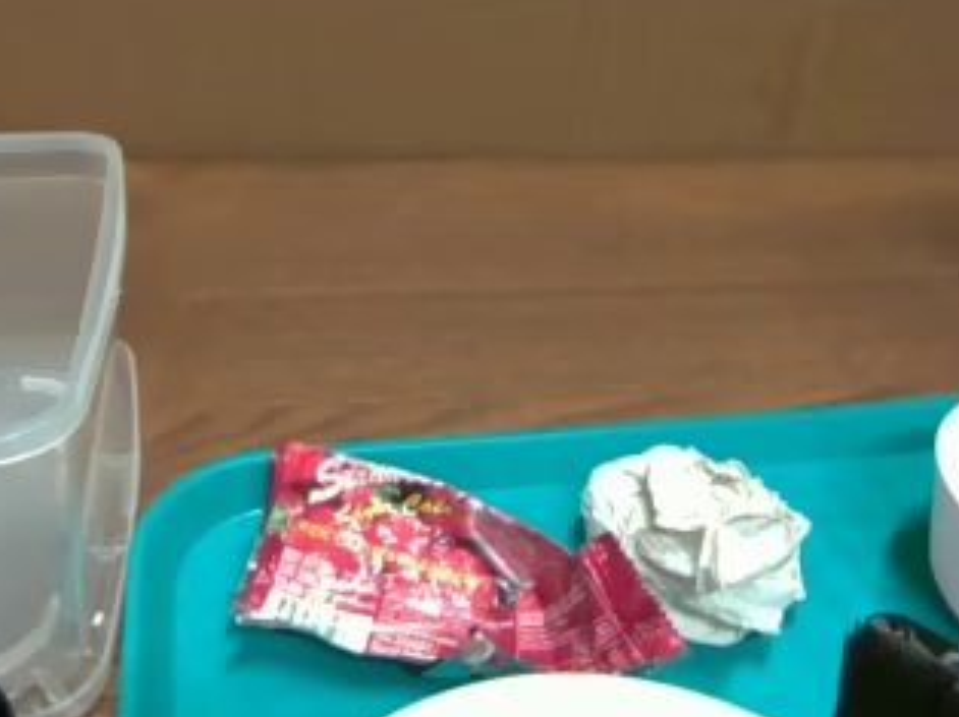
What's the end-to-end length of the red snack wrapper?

5.0 inches.

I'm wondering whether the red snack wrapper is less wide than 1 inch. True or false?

False.

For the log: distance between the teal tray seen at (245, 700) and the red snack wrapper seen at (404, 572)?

2.3 inches.

